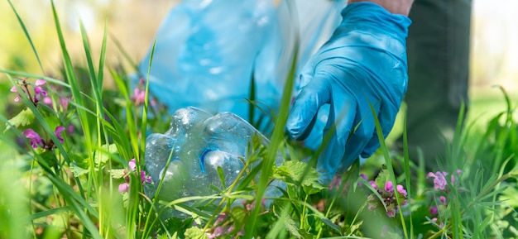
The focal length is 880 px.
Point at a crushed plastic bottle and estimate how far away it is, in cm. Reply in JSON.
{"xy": [198, 153], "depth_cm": 78.5}
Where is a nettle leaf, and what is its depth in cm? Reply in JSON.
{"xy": [299, 175], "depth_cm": 71.9}
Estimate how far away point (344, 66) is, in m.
0.795
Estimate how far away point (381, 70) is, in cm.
80.4
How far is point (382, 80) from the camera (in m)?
0.804
